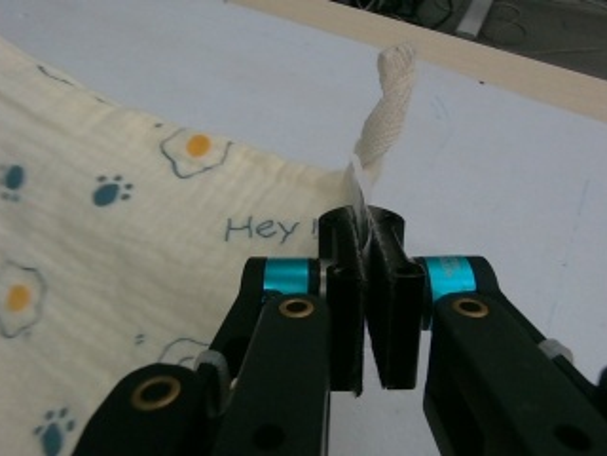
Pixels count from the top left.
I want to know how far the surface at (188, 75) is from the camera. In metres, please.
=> 0.258 metres
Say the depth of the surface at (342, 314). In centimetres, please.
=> 7.9 centimetres
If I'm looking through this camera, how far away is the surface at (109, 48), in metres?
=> 0.279 metres
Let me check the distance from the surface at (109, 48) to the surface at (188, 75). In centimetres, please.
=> 6.8 centimetres
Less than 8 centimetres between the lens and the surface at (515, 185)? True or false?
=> False
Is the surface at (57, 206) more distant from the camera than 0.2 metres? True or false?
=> False
